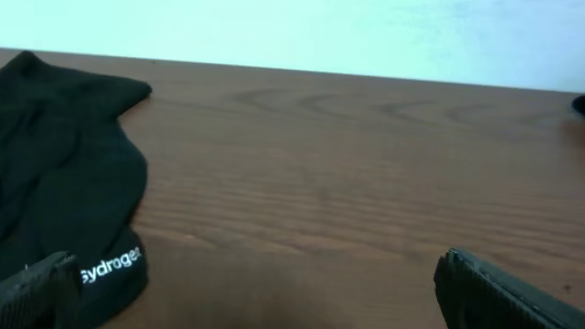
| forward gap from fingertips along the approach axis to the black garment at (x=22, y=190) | 197 millimetres |
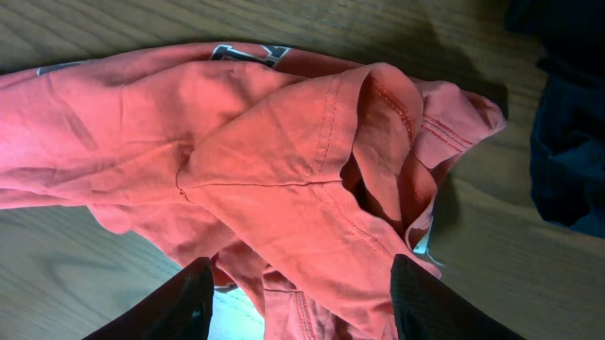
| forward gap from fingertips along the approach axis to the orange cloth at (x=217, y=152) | 122 millimetres |
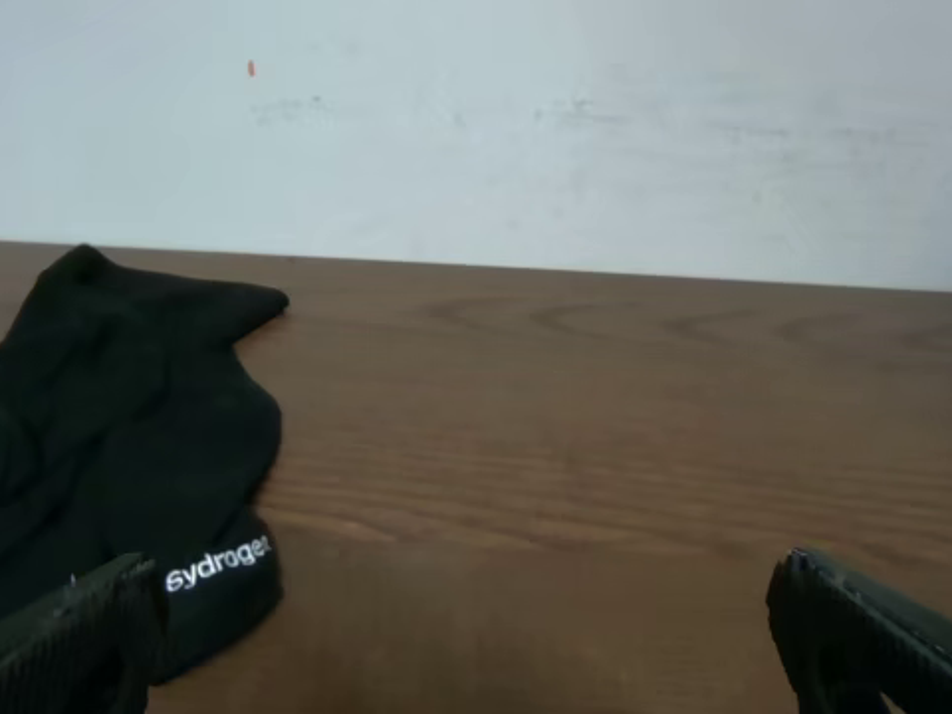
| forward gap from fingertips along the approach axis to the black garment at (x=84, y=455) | 207 millimetres |
